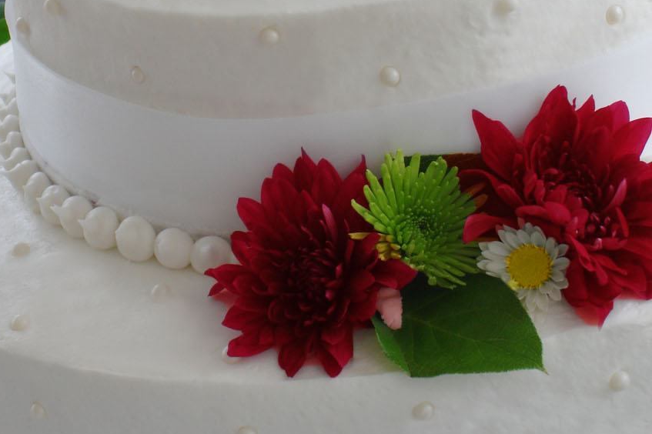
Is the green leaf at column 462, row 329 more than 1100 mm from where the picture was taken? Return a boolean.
false

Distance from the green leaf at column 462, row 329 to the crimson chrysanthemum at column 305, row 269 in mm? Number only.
60

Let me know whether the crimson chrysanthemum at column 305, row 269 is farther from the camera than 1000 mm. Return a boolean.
false

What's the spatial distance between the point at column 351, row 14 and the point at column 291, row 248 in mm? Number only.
87

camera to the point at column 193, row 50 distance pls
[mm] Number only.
666

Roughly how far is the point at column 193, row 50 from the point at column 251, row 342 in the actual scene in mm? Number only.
109

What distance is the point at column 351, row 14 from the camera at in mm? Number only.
648

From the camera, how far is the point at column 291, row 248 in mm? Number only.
645

